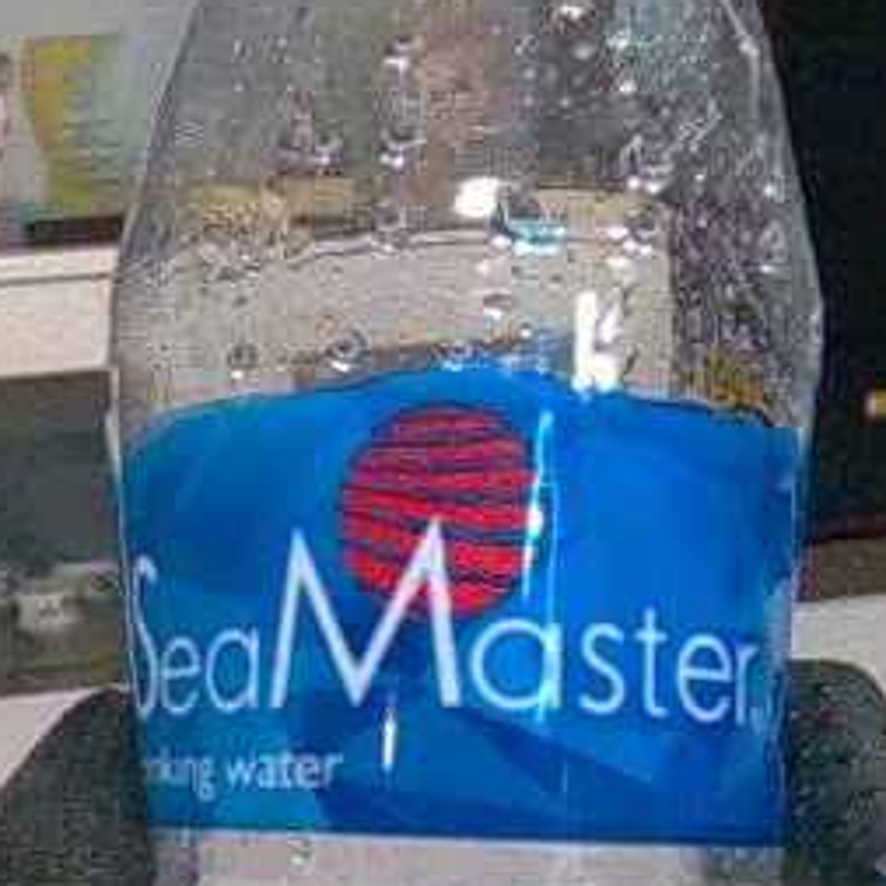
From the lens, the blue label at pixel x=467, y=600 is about 0.077 m away.
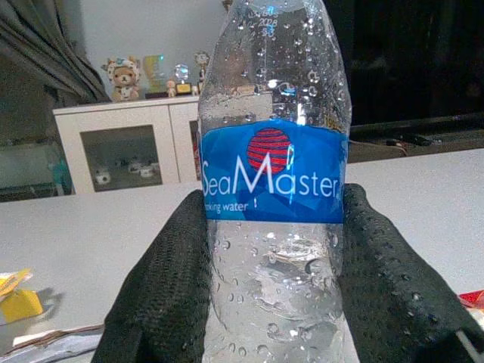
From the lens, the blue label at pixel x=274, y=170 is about 0.078 m away.
